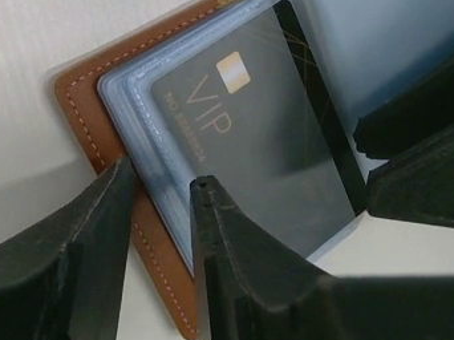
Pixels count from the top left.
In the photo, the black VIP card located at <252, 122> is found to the right of the gripper.
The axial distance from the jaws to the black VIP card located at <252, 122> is 2.4cm.
